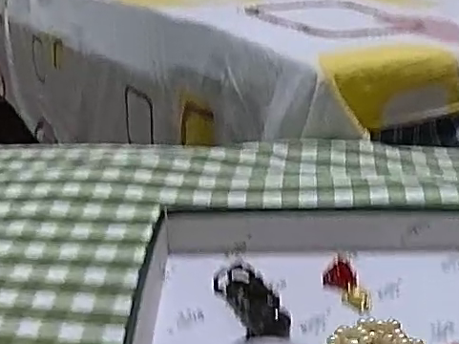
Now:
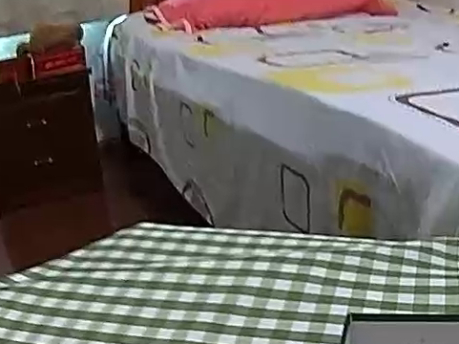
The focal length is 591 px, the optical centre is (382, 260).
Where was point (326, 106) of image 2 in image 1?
[170, 19]
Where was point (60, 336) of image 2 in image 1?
out of view
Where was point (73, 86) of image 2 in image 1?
out of view
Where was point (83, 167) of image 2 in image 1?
out of view
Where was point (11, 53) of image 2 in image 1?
out of view
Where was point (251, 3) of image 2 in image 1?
out of view
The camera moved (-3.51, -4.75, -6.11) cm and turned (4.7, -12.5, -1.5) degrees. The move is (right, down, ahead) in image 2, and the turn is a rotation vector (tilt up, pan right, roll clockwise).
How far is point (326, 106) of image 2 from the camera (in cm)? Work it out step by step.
Match in image 1: (170, 19)
Lens distortion: too large to triangulate
Depth ~ 88.4 cm
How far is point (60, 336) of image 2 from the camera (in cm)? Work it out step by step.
Match in image 1: out of view, so can't triangulate
Depth ~ 47.3 cm
